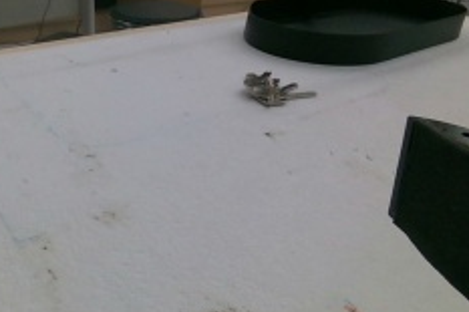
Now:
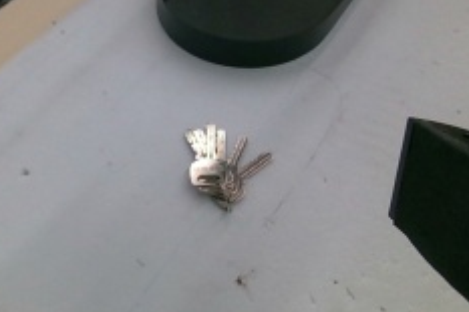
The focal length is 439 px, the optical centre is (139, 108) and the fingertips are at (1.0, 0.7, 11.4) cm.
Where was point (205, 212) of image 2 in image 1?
[250, 105]
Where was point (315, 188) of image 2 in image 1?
[350, 112]
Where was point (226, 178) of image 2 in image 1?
[272, 84]
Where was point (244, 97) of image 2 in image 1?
[301, 72]
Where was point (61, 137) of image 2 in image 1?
[148, 64]
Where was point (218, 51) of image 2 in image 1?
[285, 44]
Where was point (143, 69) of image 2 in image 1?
[224, 52]
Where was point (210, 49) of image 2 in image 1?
[279, 43]
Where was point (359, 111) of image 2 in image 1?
[402, 91]
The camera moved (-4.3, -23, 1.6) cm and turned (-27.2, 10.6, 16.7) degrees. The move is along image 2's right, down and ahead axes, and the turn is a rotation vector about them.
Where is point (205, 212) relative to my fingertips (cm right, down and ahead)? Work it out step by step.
Match in image 1: (250, 105)
Lens distortion: small
Corrected for the turn = (250, 105) rotated by (27.2, -10.6, -16.7) degrees = (136, -140)
Shift in y = -140 - 212 = -352 px
Pixels from centre = -140 - 108 = -248 px
Depth = (focal length * move down - pixels from centre * move ahead) / shift = (439 * (-23) - (-248) * 1.6) / (-352) = (-10097 - (-396.8)) / (-352) = -9700.2 / (-352) = 27.6 cm
Right of the camera = (x - centre x) * depth / focal length = (205 - 139) * 27.6 / 439 = 4.1 cm
Down from the camera = (y - centre y) * depth / focal length = (212 - 108) * 27.6 / 439 = 6.5 cm
From the fingertips = (right, down, depth) - fingertips = (4.1, 6.5, 27.6) - (1.0, 0.7, 11.4) = (3.1, 5.8, 16.2) cm
Between the fingers? no
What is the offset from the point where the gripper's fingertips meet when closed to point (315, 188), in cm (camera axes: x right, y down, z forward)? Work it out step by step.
Match in image 1: (350, 112)
Lens distortion: small
Corrected for the turn = (350, 112) rotated by (27.2, -10.6, -16.7) degrees = (240, -160)
Shift in y = -160 - 188 = -348 px
Pixels from centre = -160 - 108 = -268 px
Depth = (focal length * move down - pixels from centre * move ahead) / shift = (439 * (-23) - (-268) * 1.6) / (-348) = (-10097 - (-428.8)) / (-348) = -9668.2 / (-348) = 27.8 cm
Right of the camera = (x - centre x) * depth / focal length = (315 - 139) * 27.8 / 439 = 11.1 cm
Down from the camera = (y - centre y) * depth / focal length = (188 - 108) * 27.8 / 439 = 5.1 cm
From the fingertips = (right, down, depth) - fingertips = (11.1, 5.1, 27.8) - (1.0, 0.7, 11.4) = (10.1, 4.4, 16.4) cm
Between the fingers? no
